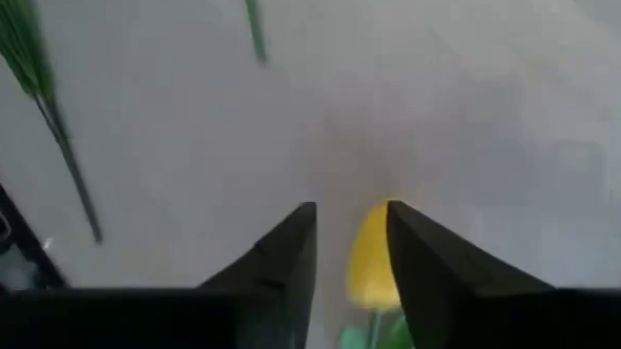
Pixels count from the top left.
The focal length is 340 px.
The green stem located at (376, 316) lies at roughly 19.8cm from the camera.
Lining up the fingers on the green stem located at (376, 316) means moving them 2.1cm right and 10.1cm down.
